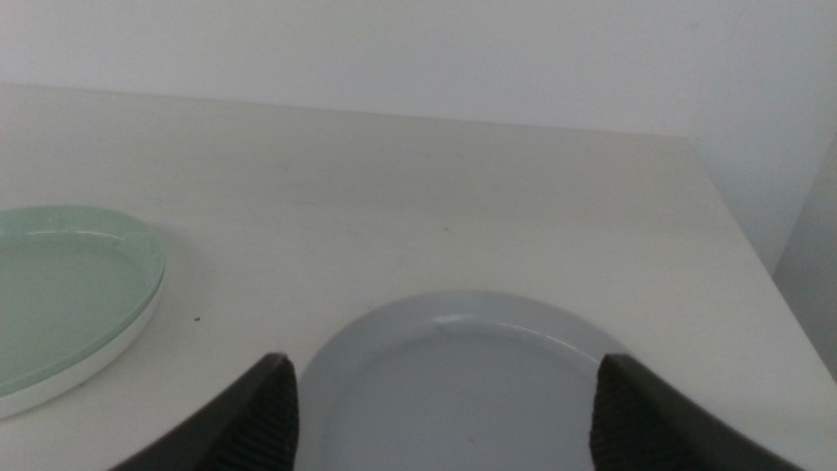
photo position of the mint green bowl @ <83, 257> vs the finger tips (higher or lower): higher
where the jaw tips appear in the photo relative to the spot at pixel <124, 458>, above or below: above
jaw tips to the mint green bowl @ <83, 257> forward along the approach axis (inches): 10.4
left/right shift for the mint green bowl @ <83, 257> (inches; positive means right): -9.0
